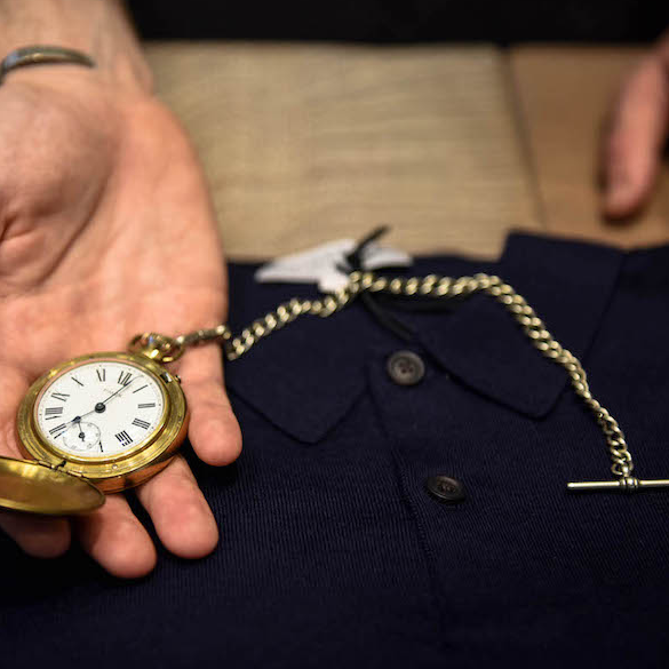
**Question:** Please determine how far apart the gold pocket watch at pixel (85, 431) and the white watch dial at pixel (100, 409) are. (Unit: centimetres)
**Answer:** 1.0 centimetres.

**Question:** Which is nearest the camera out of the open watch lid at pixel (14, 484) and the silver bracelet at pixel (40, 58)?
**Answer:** The open watch lid.

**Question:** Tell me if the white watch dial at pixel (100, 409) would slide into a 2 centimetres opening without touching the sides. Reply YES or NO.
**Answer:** NO.

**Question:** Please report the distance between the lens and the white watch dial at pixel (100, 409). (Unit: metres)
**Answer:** 0.382 metres.

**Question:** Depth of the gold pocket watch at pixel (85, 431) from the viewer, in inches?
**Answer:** 14.8 inches.

